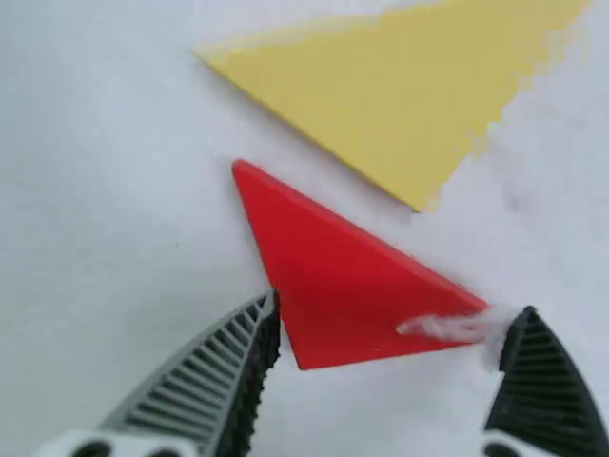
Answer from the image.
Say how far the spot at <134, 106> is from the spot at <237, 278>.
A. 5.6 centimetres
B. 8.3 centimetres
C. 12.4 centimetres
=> A
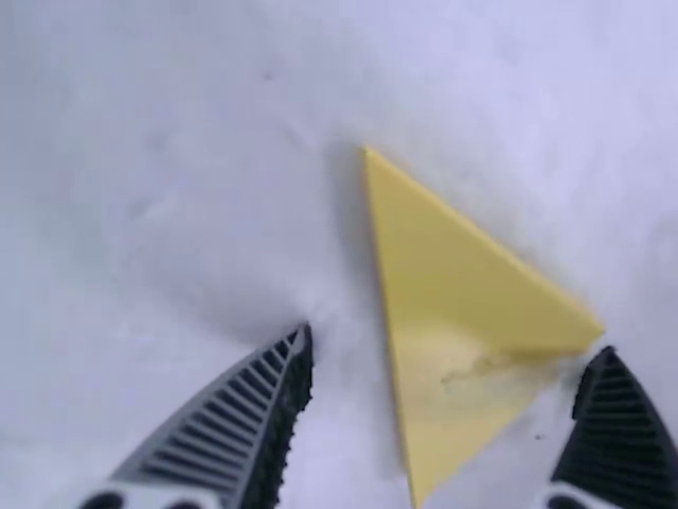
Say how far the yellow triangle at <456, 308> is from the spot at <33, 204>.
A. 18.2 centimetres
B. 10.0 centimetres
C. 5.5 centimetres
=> B
